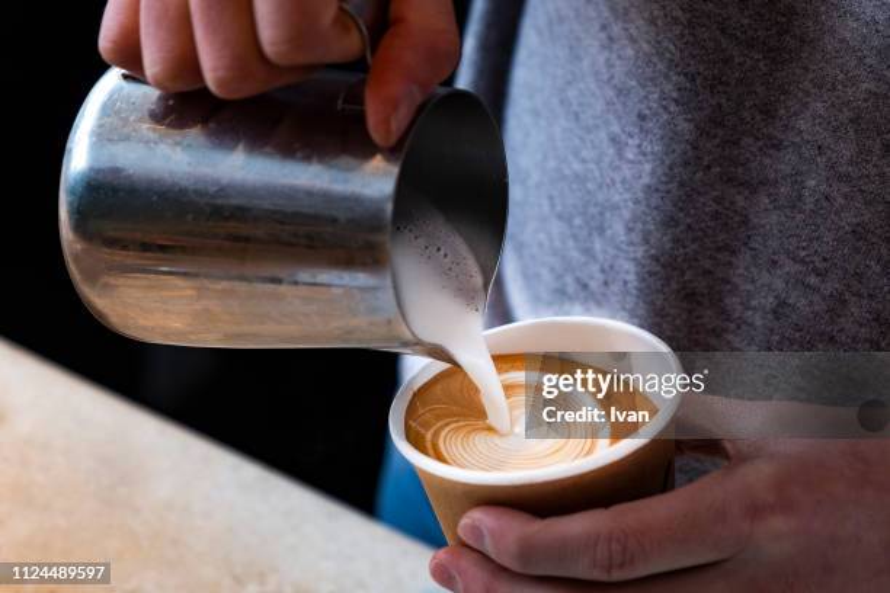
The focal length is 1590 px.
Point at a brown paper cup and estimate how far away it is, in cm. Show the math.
Pixel: (556, 480)
Edge pixels: (419, 474), (678, 398)
Size in the image = sqrt((678 - 419)^2 + (474 - 398)^2) = 270 px
True size ≈ 7.7 cm
Distance = focal length * true size / size in the image = 1590 * 7.7 / 270 = 45.3 cm
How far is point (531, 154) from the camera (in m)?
0.629
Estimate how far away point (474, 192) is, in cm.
48.6
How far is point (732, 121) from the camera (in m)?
0.531
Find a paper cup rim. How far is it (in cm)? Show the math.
Pixel: (538, 471)
Edge pixels: (396, 445), (681, 369)
Size in the image = sqrt((681 - 396)^2 + (445 - 369)^2) = 295 px
True size ≈ 8.4 cm
Distance = focal length * true size / size in the image = 1590 * 8.4 / 295 = 45.3 cm
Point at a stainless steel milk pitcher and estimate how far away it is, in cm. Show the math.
Pixel: (265, 210)
Edge pixels: (60, 223), (505, 196)
Size in the image = sqrt((505 - 60)^2 + (223 - 196)^2) = 446 px
True size ≈ 12.5 cm
Distance = focal length * true size / size in the image = 1590 * 12.5 / 446 = 44.6 cm
